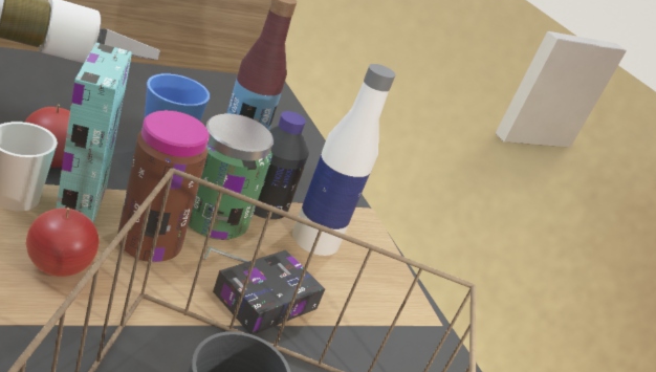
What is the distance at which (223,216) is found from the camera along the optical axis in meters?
0.800

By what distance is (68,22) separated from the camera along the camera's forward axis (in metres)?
0.838

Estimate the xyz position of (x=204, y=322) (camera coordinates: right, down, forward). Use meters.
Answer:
(-0.121, 0.133, 0.707)

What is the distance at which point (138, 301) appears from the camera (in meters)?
0.697

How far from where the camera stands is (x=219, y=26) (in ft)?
4.213

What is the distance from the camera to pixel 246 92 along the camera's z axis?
904 mm

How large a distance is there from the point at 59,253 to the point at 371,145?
342mm

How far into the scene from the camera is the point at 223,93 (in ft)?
3.715

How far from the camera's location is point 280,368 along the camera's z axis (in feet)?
1.887

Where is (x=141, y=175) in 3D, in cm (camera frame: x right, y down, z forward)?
(-18.1, -1.0, 69.9)

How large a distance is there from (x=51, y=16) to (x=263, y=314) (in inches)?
16.90

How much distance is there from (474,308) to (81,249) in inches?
14.16

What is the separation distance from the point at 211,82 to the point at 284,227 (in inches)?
14.48

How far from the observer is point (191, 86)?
907 mm

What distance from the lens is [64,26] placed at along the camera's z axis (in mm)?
836

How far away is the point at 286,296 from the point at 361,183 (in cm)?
16.2

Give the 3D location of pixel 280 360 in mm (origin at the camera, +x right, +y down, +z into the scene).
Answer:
(-38, 139, 575)
